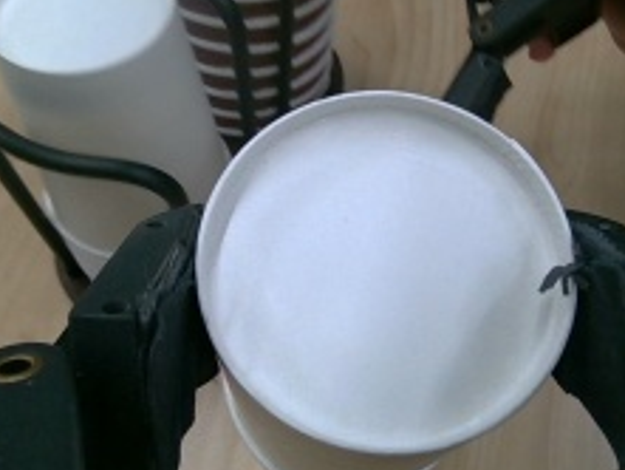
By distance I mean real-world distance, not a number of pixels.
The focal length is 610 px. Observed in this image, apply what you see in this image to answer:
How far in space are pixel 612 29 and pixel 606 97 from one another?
0.16 meters

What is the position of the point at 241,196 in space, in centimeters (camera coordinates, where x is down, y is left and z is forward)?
(-0.6, 1.0, 9.1)

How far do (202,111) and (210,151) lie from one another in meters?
0.02

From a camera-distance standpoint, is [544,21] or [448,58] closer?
[544,21]

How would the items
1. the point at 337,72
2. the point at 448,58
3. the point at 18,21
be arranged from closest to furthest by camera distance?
the point at 18,21 → the point at 337,72 → the point at 448,58

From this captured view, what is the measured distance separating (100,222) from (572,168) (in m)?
0.24

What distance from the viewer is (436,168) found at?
9.4 cm

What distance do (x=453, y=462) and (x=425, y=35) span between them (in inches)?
9.68

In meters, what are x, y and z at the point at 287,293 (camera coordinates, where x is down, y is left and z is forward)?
(0.008, 0.004, 0.085)

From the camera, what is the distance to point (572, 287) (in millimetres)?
86

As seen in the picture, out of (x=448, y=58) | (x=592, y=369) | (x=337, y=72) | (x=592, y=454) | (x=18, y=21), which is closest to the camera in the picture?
(x=592, y=369)

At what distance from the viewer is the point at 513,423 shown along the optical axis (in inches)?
10.34

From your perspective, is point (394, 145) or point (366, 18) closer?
point (394, 145)

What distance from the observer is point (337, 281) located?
0.282 feet

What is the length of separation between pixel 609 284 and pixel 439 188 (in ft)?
0.09

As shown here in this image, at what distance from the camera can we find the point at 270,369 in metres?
0.08

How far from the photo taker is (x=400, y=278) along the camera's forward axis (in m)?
0.09

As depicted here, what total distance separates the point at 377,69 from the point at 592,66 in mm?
129

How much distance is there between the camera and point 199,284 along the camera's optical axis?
81mm

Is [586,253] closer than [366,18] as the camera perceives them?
Yes

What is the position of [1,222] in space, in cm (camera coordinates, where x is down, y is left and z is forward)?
(-0.6, 15.4, 30.2)

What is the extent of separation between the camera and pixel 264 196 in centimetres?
9.1

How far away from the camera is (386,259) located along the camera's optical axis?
0.287 ft
